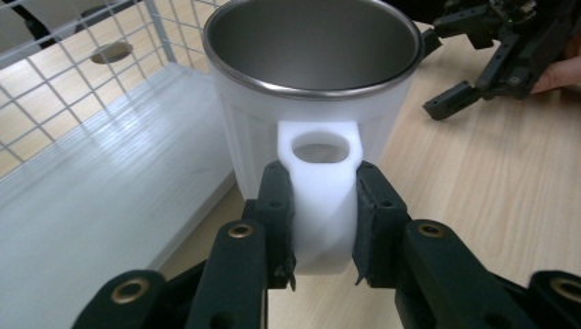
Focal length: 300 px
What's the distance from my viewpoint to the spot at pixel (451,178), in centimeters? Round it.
Depth: 24 cm.
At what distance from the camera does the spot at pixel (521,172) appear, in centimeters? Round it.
That's 24 cm.
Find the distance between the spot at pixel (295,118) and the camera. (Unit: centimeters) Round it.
The spot at pixel (295,118) sits about 11 cm away.
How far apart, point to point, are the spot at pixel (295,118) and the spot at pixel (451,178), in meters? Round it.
It's about 0.18 m.
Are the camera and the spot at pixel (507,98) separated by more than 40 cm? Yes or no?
No
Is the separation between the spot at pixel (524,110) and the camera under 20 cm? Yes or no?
No
